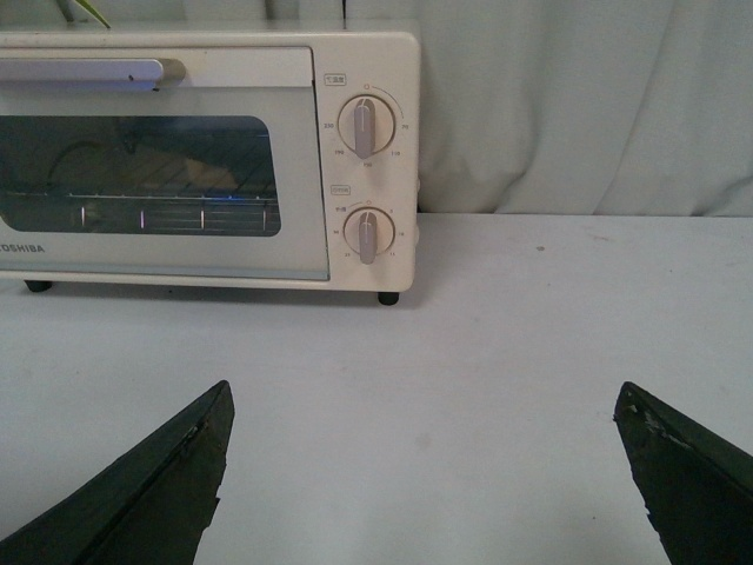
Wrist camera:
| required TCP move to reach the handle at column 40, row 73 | Left 8.3 inches; up 1.6 inches; forward 9.0 inches |
